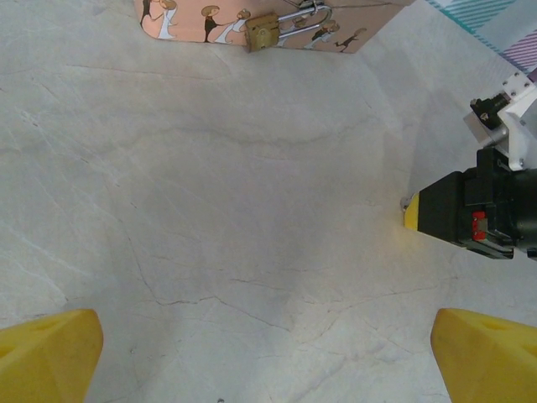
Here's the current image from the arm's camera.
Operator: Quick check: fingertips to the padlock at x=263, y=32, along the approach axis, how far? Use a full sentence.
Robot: Along the gripper's pointing direction, the padlock at x=263, y=32 lies ahead of the fingertips by 22.1 cm.
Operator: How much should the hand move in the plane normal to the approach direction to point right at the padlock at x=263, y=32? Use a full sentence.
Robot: The in-plane displacement from the gripper axis to the padlock at x=263, y=32 amounts to 0.1 cm to the left and 8.0 cm up.
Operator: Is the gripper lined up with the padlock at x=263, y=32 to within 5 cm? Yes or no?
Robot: no
